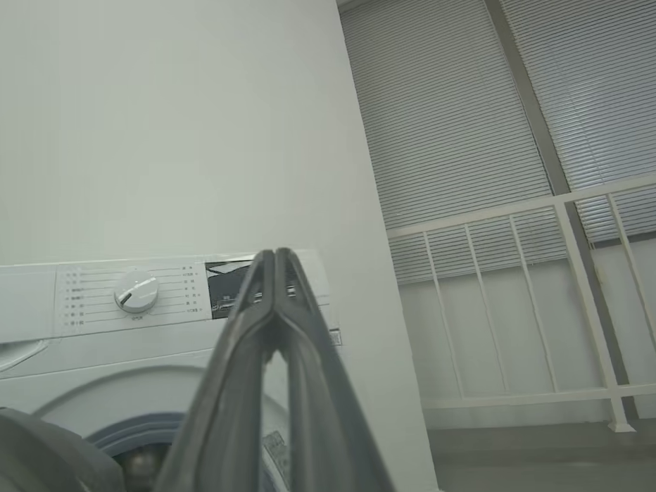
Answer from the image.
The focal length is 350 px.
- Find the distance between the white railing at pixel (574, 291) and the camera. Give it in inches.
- 63.8 in
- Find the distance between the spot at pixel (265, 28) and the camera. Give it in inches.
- 45.2 in
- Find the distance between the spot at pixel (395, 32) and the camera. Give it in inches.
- 71.2 in
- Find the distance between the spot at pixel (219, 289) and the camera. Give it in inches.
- 19.3 in
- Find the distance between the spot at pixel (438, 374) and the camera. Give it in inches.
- 70.0 in
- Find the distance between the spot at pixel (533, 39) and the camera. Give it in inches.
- 64.8 in
